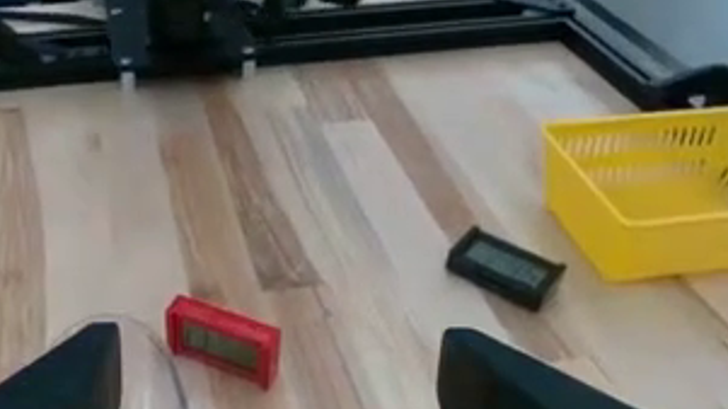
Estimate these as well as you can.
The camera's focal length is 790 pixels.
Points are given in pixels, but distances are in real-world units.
From point <260, 22> to point <431, 98> it is 17.5 cm.
Point <349, 27> has a depth from the camera of 77.7 cm.
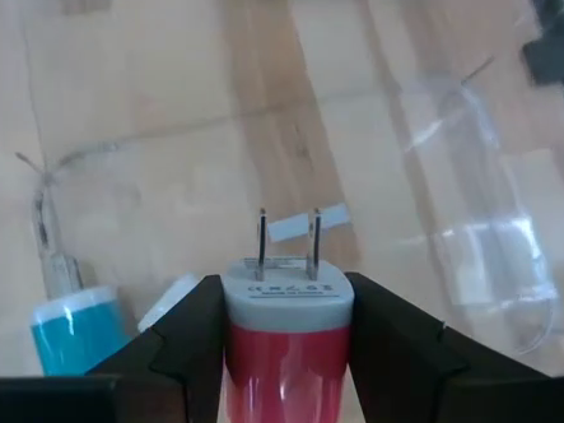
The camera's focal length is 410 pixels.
From point <326, 301> to point <478, 175> it is 16.5 cm.
Point <326, 301> has a depth from the camera of 8.9 cm.
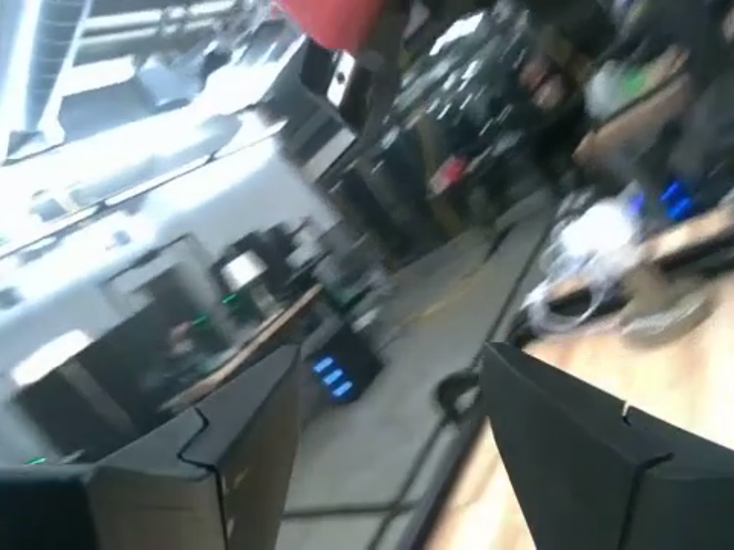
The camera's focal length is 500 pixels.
From point <610, 72> to point <185, 237> it is 344.1 cm.
Point <216, 78> has a depth from the camera of 403.7 cm.
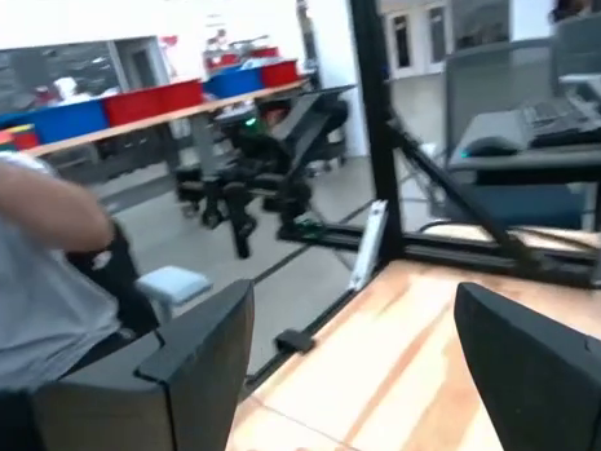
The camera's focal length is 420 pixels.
From point <344, 318> to point <552, 425> it is 54.3 cm.
Point <484, 158> has a depth from the camera of 95.0 cm.
